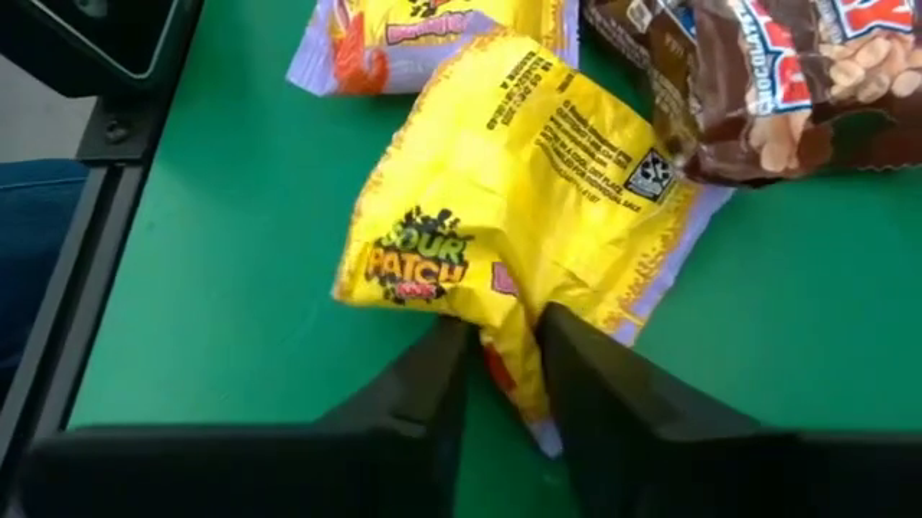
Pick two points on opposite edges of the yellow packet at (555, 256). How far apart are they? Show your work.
Actual size ≈ 6.4 cm
Edge pixels: (392, 146), (646, 318)
Apparent size = √((646 − 392)² + (318 − 146)²) = 307 px
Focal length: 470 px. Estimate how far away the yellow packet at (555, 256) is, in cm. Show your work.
Depth = focal length × actual size ÷ apparent size = 470 × 6.4 ÷ 307 = 9.8 cm
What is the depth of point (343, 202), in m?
0.122
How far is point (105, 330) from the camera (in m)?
0.120
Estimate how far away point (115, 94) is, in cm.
13.9
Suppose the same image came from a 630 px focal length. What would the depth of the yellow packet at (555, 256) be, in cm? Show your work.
Depth = focal length × actual size ÷ apparent size = 630 × 6.4 ÷ 307 = 13.1 cm
